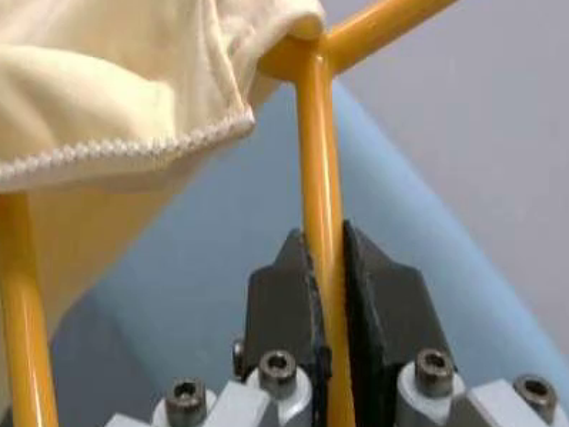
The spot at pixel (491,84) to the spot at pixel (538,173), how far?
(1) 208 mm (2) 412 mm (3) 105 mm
3

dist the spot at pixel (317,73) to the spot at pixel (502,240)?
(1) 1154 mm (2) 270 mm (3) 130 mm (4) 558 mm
4

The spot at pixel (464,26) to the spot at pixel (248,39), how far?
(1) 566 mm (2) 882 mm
1

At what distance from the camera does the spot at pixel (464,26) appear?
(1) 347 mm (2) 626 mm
2

